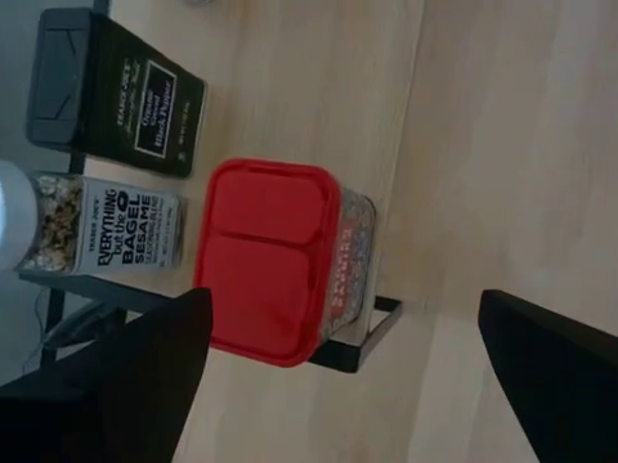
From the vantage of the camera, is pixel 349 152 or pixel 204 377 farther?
pixel 204 377

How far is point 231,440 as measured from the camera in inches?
15.34

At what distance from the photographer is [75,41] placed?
0.537ft

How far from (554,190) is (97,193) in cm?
30.4

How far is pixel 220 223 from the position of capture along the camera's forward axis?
0.460 feet

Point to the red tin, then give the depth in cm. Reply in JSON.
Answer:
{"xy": [276, 261], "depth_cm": 13.4}

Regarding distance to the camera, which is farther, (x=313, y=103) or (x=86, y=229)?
(x=313, y=103)

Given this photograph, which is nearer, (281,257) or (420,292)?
(281,257)

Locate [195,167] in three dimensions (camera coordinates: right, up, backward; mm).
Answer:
(-65, 36, -237)

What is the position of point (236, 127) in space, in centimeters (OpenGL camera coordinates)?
(-4.0, 5.7, -23.2)

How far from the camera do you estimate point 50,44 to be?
0.167 m

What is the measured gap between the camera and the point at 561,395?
0.077 m

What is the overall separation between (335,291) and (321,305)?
0.016m

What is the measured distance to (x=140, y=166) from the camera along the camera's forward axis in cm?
20.4

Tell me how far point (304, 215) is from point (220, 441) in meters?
0.342

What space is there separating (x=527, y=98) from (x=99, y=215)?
307mm

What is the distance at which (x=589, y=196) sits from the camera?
302 millimetres

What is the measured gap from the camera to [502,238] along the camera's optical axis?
320 millimetres
